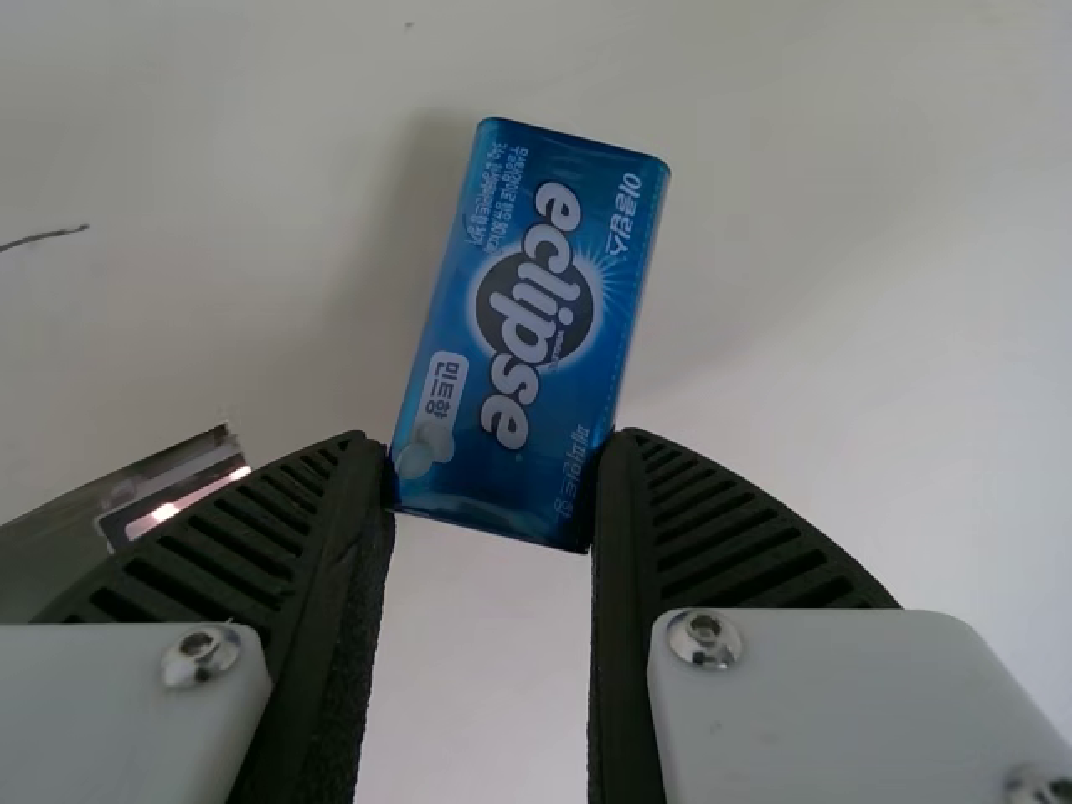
- width of the blue box at (x=505, y=426)? (in inches)
- ~1.4 in
- Before I go further, how long is the blue box at (x=505, y=426)? (in inches)
- ~2.9 in
- Depth of the blue box at (x=505, y=426) from the viewer? (in inches)
- ~4.6 in
